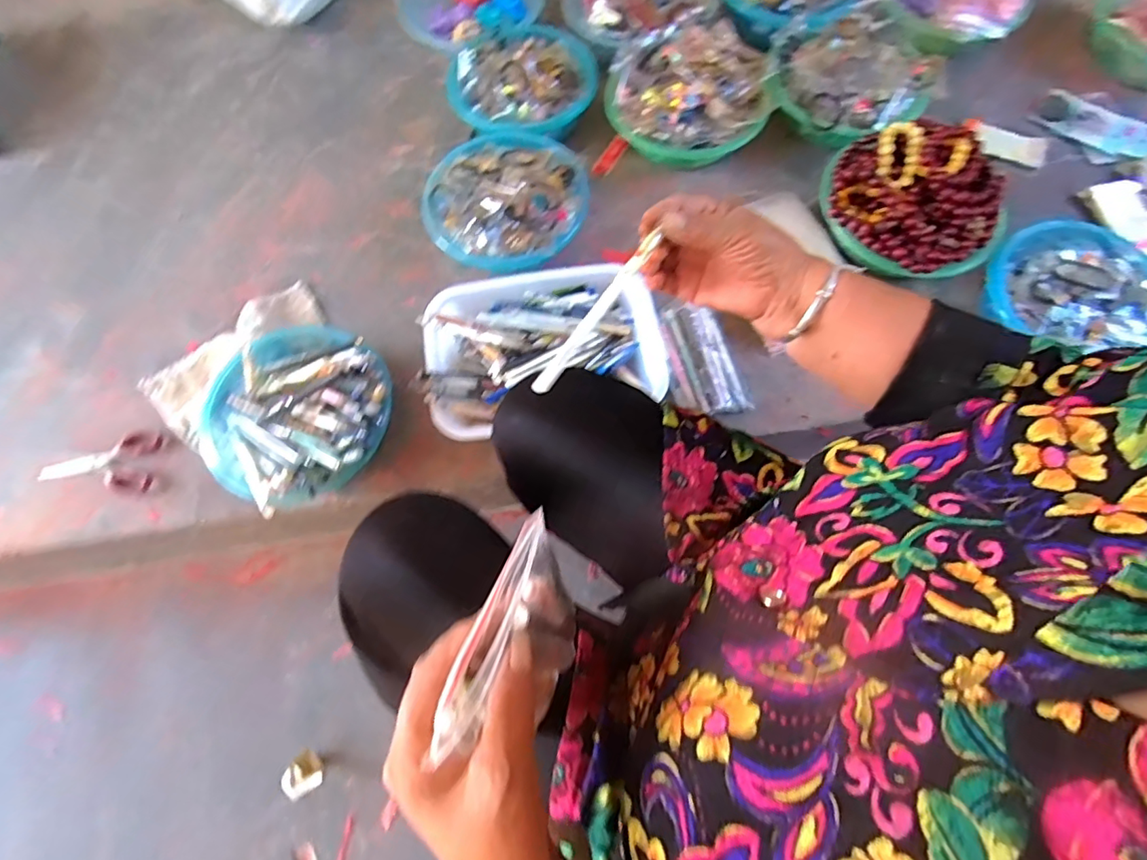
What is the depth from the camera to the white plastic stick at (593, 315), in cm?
35.3
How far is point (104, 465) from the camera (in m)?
0.686
